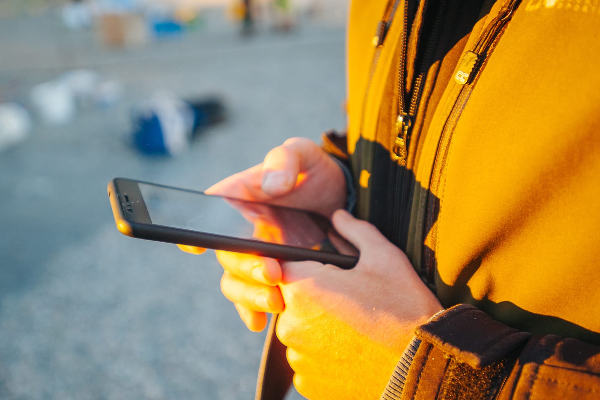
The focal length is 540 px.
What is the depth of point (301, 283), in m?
0.271
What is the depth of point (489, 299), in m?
0.254
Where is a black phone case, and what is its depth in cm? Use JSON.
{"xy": [212, 237], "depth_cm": 27.9}
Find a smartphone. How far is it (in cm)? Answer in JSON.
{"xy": [227, 223], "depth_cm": 31.2}
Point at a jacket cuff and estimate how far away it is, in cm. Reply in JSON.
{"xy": [342, 160], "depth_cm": 34.0}
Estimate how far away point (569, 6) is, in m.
0.226
